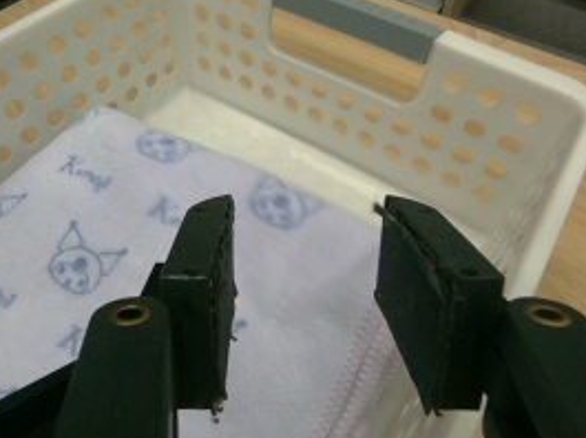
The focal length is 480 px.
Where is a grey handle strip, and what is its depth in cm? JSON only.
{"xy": [379, 25], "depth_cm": 19.8}
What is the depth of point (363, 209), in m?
0.24
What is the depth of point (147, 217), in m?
0.18
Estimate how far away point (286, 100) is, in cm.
25.4
